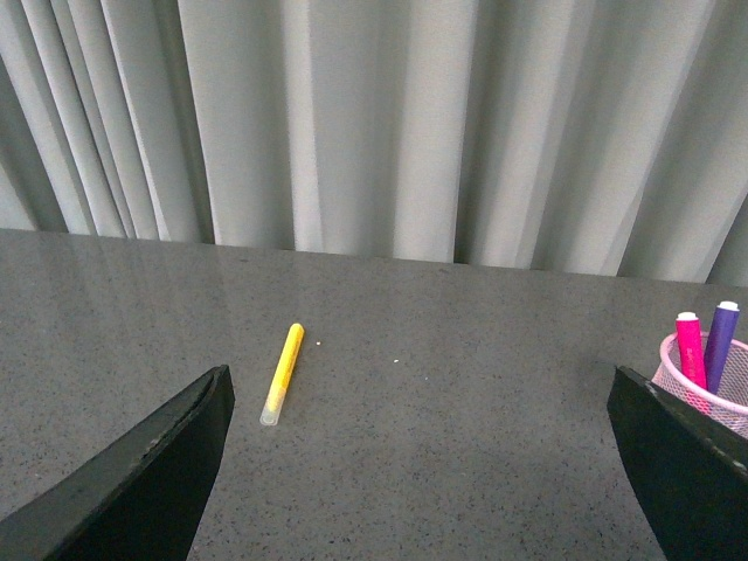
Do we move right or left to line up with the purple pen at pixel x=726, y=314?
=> Right, no doubt.
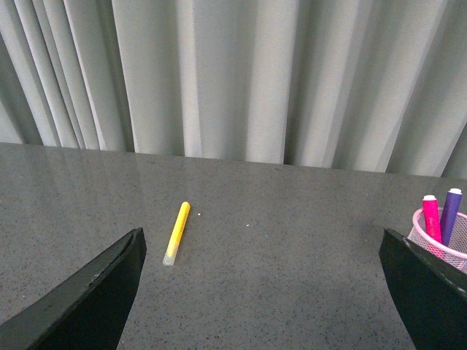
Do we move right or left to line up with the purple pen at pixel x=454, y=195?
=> Right, no doubt.
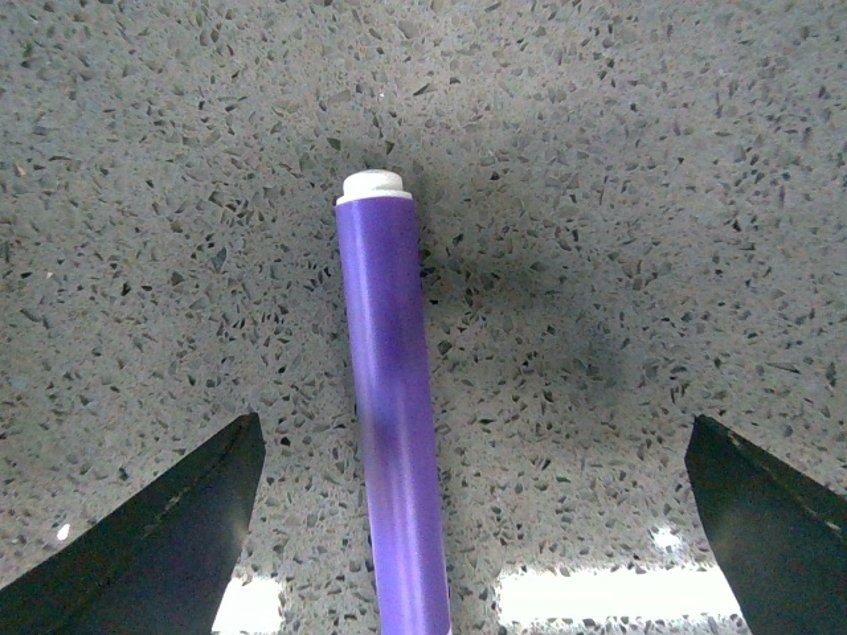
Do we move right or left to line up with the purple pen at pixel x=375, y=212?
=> Left, no doubt.
